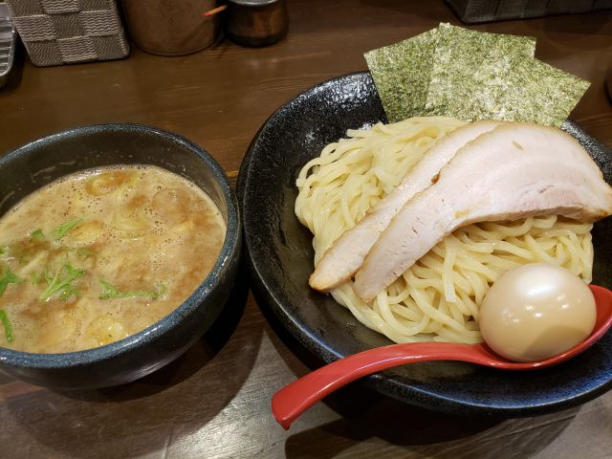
Input: Let's figure out how wide the coiled noodle pile is.
A: 3 inches
B: 4 inches
C: 7 inches
D: 2 inches
Output: C
Input: distance camera the coiled noodle pile
A: 7 inches
B: 14 inches
Output: B
Input: Determine whether the soft boiled egg is narrower than 4 inches.
A: No
B: Yes
Output: B
Input: How long would the spoon handle be if I held it up to a ruler?
A: 4 inches
B: 8 inches
Output: A
Input: Which is further into the scene, the chashu pork slice at (387, 208) or the spoon handle?
A: the spoon handle
B: the chashu pork slice
Output: B
